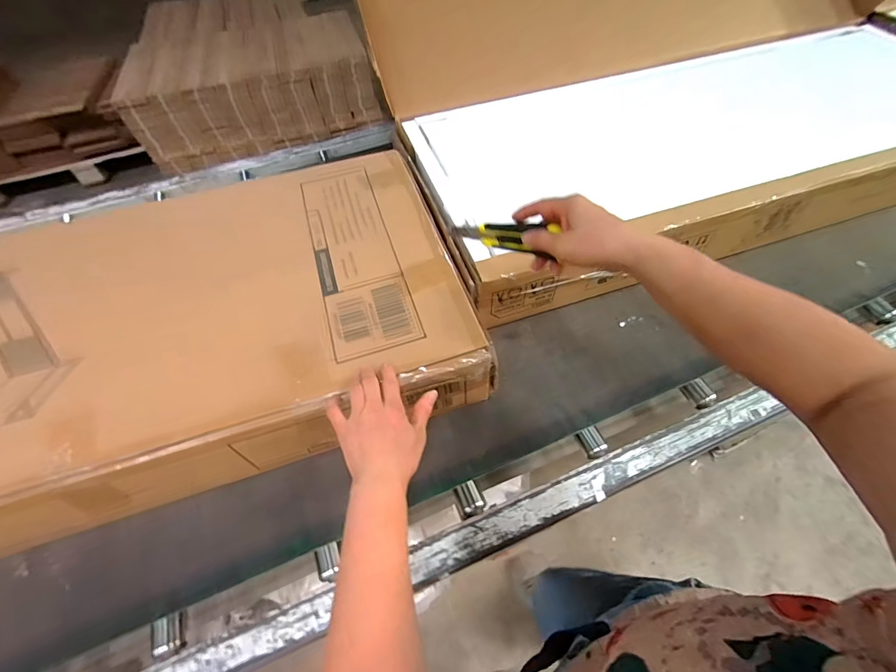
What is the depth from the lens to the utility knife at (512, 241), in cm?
46.9
